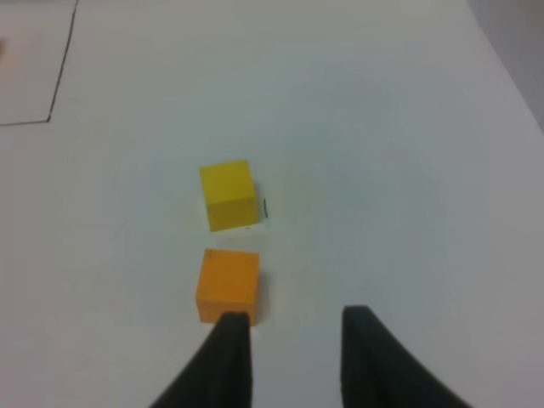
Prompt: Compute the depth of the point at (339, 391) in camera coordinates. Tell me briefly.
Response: From where the picture was taken, the point at (339, 391) is about 35.3 centimeters away.

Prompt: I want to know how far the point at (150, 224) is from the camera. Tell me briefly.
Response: The distance between the lens and the point at (150, 224) is 43.6 centimeters.

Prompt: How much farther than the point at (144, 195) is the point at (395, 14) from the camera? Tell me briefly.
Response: The point at (395, 14) is farther from the camera than the point at (144, 195) by 18.8 centimeters.

